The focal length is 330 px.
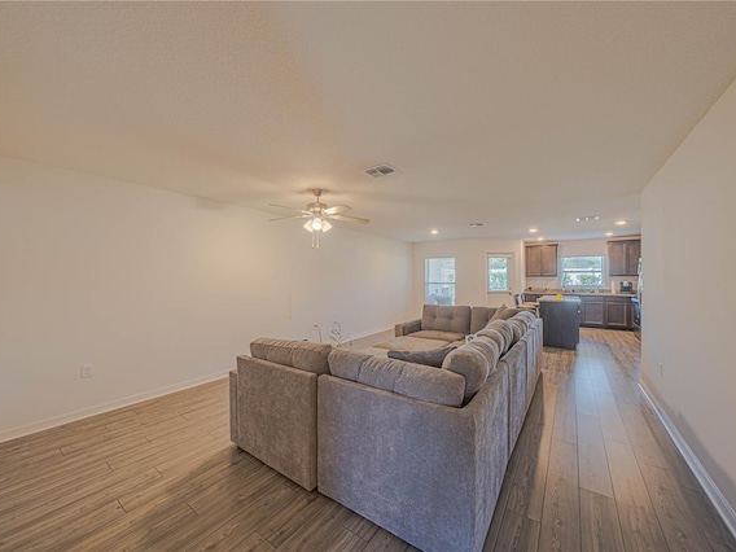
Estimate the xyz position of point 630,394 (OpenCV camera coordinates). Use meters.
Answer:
(2.88, 1.30, 3.52)

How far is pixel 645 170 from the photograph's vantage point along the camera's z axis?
120 inches

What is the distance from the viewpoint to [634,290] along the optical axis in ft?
24.2

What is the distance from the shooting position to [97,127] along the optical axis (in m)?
2.33

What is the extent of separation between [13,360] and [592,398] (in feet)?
18.2

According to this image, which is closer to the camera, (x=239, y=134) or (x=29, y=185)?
(x=239, y=134)

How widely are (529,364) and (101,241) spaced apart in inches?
173

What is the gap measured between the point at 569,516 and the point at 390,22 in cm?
277

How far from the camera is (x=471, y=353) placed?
1848 millimetres

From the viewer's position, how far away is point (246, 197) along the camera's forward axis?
412cm

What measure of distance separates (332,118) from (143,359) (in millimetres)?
3300

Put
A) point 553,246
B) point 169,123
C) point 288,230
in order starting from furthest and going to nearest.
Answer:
point 553,246 > point 288,230 > point 169,123

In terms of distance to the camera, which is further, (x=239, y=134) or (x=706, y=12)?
(x=239, y=134)

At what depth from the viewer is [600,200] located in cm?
416

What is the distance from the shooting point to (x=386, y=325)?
25.9 feet

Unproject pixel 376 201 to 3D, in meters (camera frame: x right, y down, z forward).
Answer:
(0.12, -0.98, 4.29)

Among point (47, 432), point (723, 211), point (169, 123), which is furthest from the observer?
point (47, 432)

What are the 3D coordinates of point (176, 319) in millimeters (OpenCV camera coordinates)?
(-2265, 516, 3934)

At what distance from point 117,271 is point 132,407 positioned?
1416mm

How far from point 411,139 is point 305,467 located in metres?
2.40

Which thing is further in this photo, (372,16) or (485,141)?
(485,141)

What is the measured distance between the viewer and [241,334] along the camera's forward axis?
4.64m

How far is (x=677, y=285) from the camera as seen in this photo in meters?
2.53
